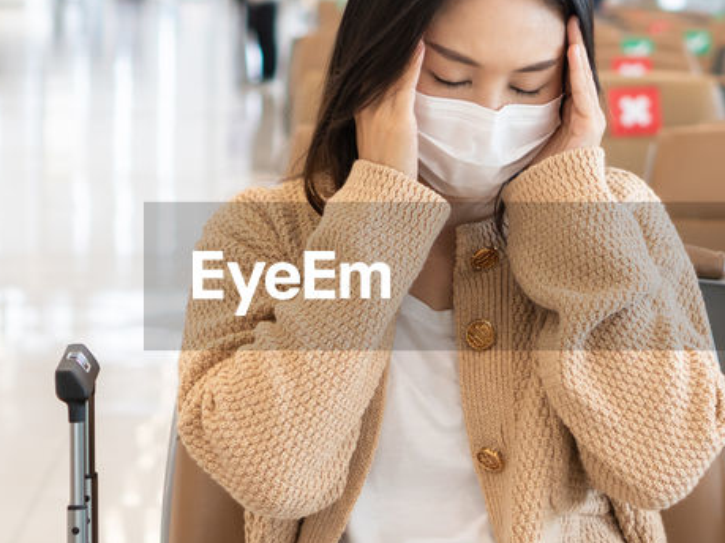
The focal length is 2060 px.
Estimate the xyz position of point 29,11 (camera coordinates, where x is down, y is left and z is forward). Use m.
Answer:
(-5.24, 6.71, 41.79)

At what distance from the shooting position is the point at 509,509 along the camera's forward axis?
1.81 meters

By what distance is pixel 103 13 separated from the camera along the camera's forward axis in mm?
41320

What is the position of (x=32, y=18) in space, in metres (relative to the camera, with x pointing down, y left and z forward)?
(-4.67, 6.08, 38.23)

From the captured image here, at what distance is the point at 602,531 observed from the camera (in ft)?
6.16

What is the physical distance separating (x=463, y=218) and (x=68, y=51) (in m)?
24.1

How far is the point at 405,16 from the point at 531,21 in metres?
0.12

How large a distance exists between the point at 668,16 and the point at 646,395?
1147cm

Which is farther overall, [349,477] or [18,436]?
[18,436]

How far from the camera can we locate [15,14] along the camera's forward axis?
39786 mm

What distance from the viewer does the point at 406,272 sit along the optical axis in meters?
1.87

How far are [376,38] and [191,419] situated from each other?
392mm

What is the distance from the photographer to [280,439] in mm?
1776

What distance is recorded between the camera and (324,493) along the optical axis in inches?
71.2

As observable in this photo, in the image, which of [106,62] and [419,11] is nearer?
[419,11]

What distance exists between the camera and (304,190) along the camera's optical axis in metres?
2.02

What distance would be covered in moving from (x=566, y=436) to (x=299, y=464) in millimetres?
253

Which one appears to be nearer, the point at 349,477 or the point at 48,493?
the point at 349,477

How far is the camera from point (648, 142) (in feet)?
15.6

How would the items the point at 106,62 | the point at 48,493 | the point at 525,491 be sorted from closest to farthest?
the point at 525,491, the point at 48,493, the point at 106,62

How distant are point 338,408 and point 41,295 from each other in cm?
560

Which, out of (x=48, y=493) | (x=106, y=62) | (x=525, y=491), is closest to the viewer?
(x=525, y=491)

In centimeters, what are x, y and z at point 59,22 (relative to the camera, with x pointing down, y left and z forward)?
(-417, 508, 3475)
